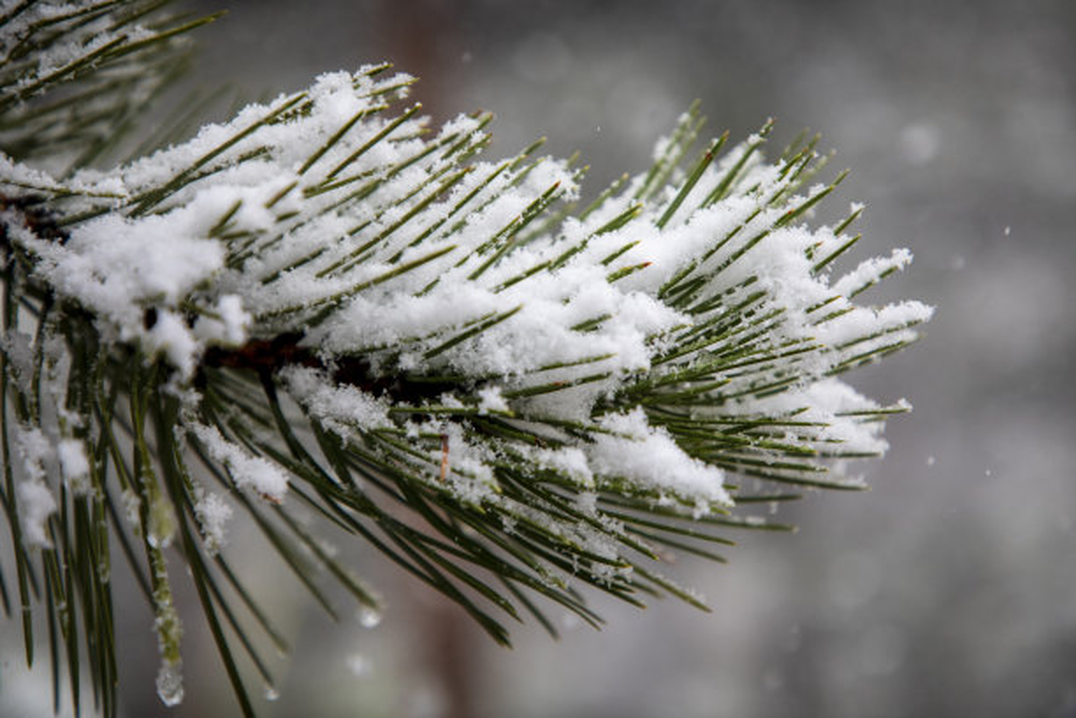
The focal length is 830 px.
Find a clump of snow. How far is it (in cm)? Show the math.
Location: (653, 460)
Edges: (596, 435), (730, 500)
Size in pixels = √((730 − 596)² + (500 − 435)²) = 149 px
Actual size ≈ 2.6 cm
Distance = focal length × actual size / size in pixels = 830 × 2.6 / 149 = 14.5 cm
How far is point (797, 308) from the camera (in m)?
0.15
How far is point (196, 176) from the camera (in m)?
0.15
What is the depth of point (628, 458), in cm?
14.7
